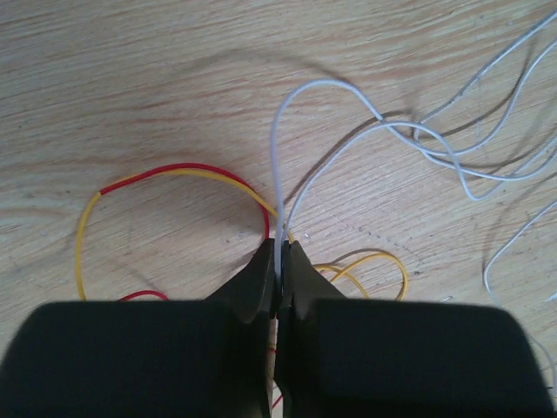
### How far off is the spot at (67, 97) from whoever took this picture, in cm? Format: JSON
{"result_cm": 10.9}

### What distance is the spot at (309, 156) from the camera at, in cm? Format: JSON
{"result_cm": 14.2}

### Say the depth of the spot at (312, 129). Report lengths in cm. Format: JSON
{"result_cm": 13.6}

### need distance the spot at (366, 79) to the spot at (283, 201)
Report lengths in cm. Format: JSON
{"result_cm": 6.0}

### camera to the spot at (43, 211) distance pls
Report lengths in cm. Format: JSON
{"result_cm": 12.7}

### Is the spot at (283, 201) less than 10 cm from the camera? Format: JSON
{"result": false}

